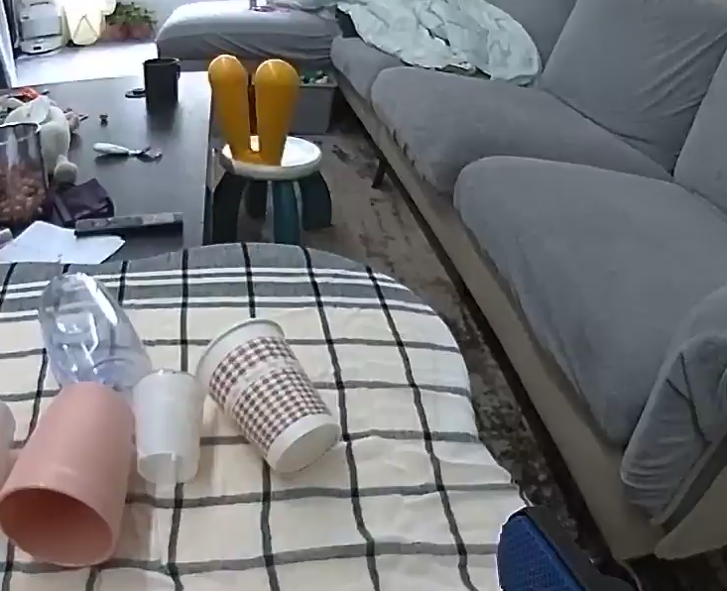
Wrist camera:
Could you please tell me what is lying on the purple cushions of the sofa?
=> The sofa cushions are grey rather than purple, and a crumpled pale blanket or cover is lying on them.
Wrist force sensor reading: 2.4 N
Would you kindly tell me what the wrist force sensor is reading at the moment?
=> It reads 2.4 N.
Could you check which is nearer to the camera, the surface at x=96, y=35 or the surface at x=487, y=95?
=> the surface at x=487, y=95
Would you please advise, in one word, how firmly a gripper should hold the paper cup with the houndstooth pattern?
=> Gently
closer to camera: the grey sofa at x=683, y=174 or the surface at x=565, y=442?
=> the surface at x=565, y=442
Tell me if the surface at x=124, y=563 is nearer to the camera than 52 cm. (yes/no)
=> yes
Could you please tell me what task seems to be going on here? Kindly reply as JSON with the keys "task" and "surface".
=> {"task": "picking up or tidying containers lying on their sides", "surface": "table with a checked cloth"}
